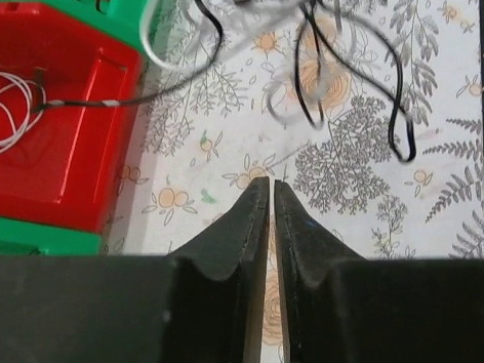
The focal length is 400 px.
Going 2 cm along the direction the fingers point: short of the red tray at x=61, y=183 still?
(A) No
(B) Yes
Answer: (B)
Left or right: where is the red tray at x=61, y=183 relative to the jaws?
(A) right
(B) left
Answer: (B)
